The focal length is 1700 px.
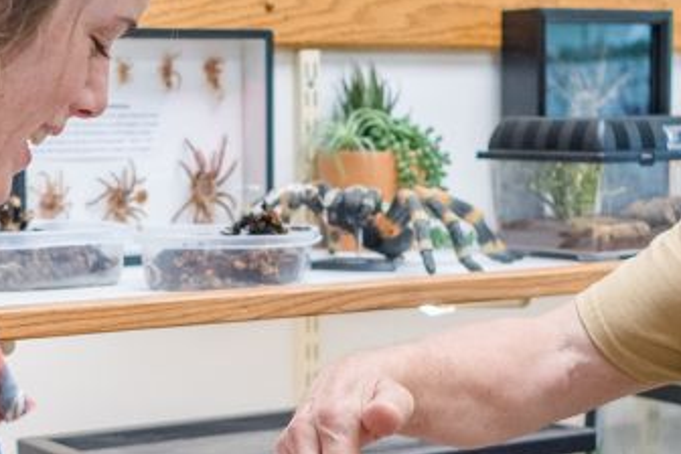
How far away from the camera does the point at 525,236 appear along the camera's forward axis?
7.53 feet

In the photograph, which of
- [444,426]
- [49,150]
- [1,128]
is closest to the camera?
[1,128]

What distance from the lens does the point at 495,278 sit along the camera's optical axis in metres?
2.04

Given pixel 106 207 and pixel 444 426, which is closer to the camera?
pixel 444 426

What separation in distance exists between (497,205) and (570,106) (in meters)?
0.20

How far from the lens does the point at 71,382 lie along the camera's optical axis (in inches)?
87.9

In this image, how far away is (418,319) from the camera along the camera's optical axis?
2.52 meters

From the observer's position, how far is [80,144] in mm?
2128

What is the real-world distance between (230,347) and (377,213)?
0.40m

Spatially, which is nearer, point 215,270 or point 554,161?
point 215,270

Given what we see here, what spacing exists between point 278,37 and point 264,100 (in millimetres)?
96

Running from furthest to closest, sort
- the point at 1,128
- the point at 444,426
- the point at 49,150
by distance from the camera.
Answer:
the point at 49,150, the point at 444,426, the point at 1,128

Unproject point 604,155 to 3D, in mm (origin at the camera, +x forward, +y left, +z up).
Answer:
(2210, -347, 94)

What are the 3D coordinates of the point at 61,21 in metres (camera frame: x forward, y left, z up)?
(1.01, 0.16, 0.12)

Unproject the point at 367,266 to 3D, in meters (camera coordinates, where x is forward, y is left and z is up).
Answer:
(2.06, -0.03, -0.05)

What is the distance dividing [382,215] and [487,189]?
0.50 metres

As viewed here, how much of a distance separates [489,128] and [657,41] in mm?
297

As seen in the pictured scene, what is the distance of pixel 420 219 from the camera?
2.07 m

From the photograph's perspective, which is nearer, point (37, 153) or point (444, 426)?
point (444, 426)

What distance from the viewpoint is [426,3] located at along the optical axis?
2.40 meters

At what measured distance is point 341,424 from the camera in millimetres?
1553

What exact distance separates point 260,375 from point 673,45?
862 mm

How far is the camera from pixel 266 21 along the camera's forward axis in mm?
2257
